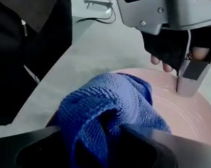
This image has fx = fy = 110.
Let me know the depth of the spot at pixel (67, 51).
about 7.8 in
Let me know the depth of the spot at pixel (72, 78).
about 6.8 in
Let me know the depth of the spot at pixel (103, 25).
about 9.9 in
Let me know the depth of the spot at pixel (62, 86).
about 6.5 in
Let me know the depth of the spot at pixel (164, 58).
about 5.5 in
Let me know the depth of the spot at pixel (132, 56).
about 8.3 in
